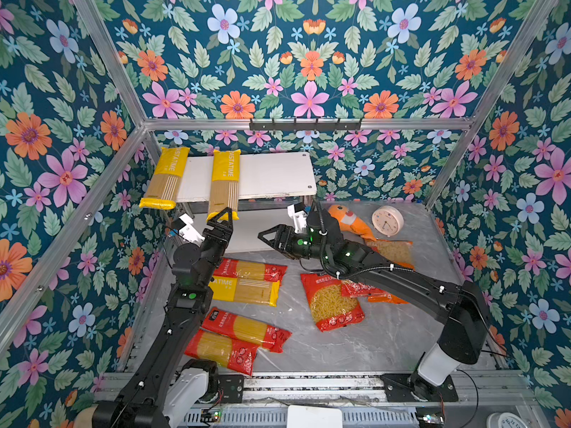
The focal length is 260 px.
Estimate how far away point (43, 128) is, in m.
0.60
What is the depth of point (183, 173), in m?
0.83
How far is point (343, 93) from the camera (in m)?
0.88
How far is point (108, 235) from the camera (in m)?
0.82
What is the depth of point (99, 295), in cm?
78.0
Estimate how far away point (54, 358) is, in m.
0.63
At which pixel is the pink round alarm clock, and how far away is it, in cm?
(387, 220), 106.5 cm
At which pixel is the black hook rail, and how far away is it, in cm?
(273, 127), 93.5 cm
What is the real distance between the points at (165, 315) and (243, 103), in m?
0.71
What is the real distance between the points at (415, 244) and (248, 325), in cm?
73.7
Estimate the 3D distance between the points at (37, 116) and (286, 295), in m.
0.83
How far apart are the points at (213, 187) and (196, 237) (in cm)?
18.3
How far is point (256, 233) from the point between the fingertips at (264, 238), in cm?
3.7
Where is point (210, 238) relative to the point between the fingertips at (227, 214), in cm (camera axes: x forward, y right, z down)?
-7.8, -2.2, 6.3
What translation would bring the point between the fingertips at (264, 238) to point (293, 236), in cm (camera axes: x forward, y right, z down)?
-6.4, 8.1, -0.8
